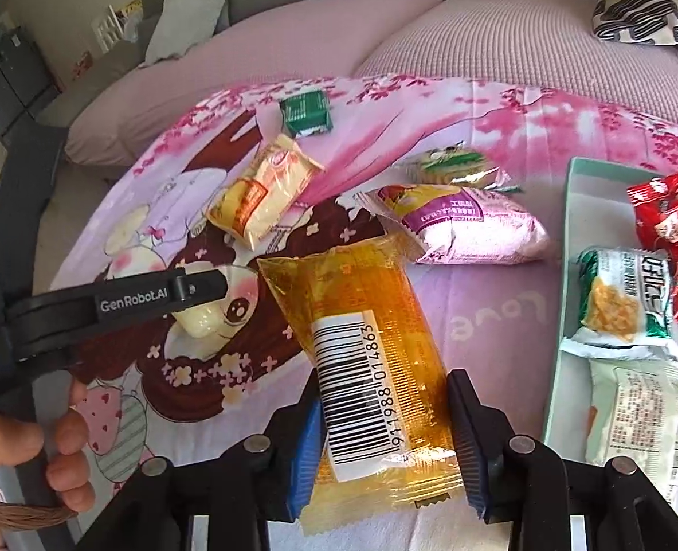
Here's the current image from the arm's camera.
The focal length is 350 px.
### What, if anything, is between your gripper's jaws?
My gripper is holding a shiny amber packet with a white barcode label.

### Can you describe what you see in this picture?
Several wrapped snack packets lie on a pink illustrated cloth and in a pale green tray, with black gripper jaws in front and pinkish upholstered furniture behind.

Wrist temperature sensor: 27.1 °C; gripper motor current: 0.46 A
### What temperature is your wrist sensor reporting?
27.1 °C

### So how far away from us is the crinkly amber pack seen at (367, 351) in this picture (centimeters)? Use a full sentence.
The crinkly amber pack seen at (367, 351) appears at a camera distance of 10.7 cm.

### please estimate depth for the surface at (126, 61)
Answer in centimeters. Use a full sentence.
Along the camera's viewing axis, the surface at (126, 61) is 132.8 cm out.

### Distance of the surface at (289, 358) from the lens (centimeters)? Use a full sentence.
The distance from the camera to the surface at (289, 358) is 20.8 cm.

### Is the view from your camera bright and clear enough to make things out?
Yes, the scene is well lit and the nearby items are clear enough to make out, though the image is a little soft.

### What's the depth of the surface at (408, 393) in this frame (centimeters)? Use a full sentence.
The surface at (408, 393) has a depth from the camera of 10.2 cm.

